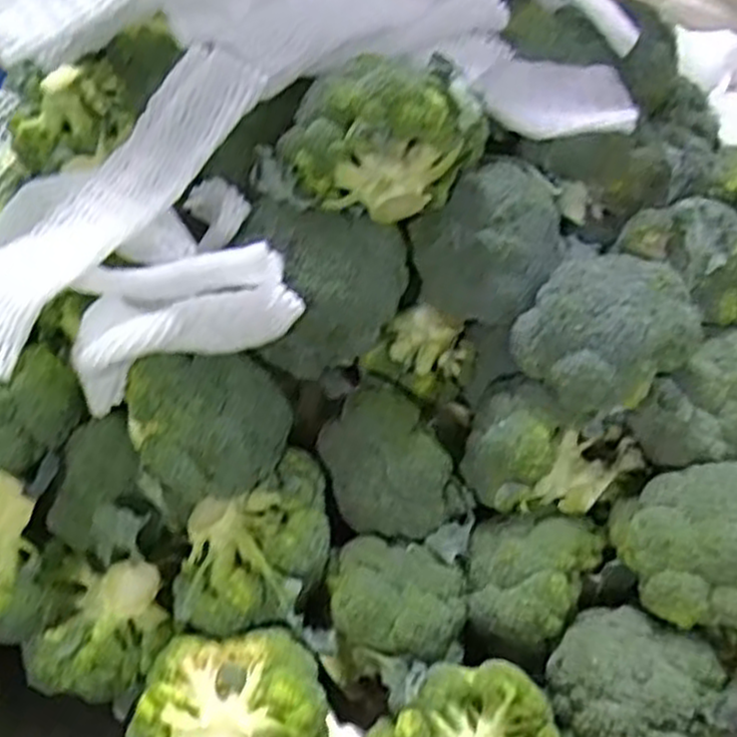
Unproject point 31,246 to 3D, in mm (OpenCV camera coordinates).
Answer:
(-206, -74, 478)

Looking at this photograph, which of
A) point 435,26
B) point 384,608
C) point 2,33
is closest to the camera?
point 2,33

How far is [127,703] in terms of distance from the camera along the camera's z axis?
0.540 meters

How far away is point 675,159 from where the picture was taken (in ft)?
2.273

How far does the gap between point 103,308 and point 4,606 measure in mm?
203

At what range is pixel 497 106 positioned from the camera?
591 millimetres

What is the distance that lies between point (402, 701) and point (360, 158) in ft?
1.133

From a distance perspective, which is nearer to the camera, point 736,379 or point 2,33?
point 2,33

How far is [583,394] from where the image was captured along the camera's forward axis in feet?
1.744

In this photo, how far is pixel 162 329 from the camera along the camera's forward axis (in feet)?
1.545

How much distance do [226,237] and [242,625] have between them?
261mm

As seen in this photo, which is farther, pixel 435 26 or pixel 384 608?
pixel 435 26

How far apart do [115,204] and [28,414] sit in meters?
0.160

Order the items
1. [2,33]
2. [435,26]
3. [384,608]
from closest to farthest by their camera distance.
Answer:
[2,33], [384,608], [435,26]

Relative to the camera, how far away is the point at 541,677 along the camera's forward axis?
0.537m

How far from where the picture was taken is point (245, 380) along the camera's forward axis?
1.706ft

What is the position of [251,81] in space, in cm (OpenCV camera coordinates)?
(-7.0, -17.2, 47.1)

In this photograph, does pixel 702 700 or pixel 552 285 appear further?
pixel 552 285

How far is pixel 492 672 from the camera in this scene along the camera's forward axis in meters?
0.500

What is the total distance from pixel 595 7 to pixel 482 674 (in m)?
0.475

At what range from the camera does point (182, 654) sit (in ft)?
1.687

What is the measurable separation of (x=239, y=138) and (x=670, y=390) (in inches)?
13.99

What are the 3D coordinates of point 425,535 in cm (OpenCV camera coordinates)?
(4.0, 11.7, 56.7)
